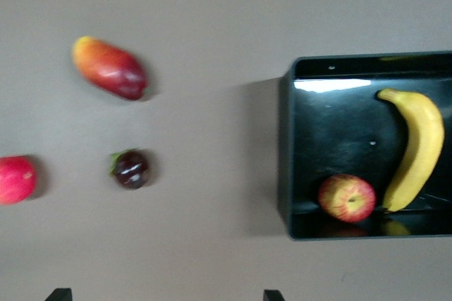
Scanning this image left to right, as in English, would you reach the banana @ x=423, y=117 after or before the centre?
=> after
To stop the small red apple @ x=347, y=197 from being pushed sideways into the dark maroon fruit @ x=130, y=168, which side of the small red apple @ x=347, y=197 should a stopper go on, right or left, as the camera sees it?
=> left
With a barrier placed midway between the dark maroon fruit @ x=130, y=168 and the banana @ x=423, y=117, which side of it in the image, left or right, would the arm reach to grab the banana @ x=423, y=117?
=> right
